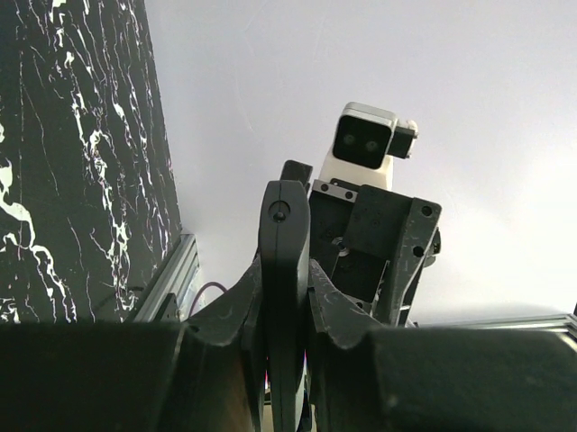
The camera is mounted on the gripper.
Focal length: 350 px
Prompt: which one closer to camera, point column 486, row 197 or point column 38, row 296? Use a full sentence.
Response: In the depth comparison of point column 486, row 197 and point column 38, row 296, the closer one is point column 38, row 296.

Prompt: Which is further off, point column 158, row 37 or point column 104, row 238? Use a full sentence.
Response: In this photo, of point column 158, row 37 and point column 104, row 238, the more distant one is point column 158, row 37.

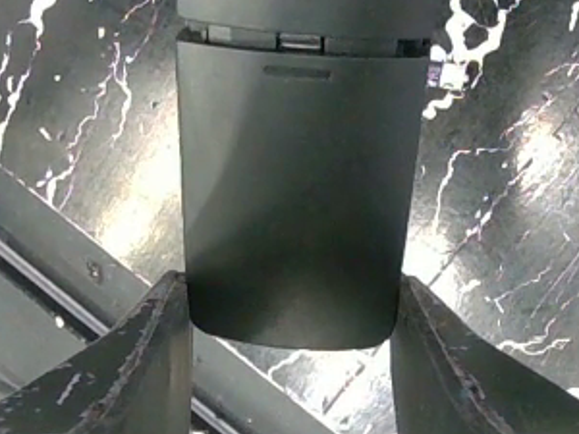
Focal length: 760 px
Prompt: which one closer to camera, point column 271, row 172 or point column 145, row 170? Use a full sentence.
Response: In the depth comparison of point column 271, row 172 and point column 145, row 170, the closer one is point column 271, row 172.

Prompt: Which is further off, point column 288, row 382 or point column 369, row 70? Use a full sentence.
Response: In this photo, of point column 288, row 382 and point column 369, row 70, the more distant one is point column 288, row 382.

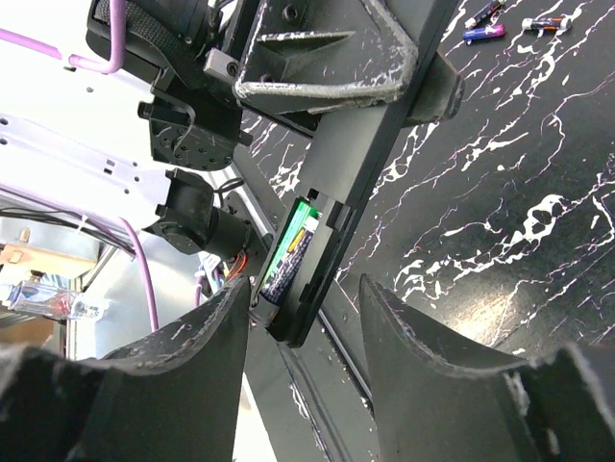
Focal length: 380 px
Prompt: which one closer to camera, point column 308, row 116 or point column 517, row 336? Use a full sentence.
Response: In the depth comparison of point column 308, row 116 and point column 517, row 336, the closer one is point column 308, row 116.

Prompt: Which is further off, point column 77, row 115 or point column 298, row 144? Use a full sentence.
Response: In this photo, of point column 77, row 115 and point column 298, row 144, the more distant one is point column 298, row 144.

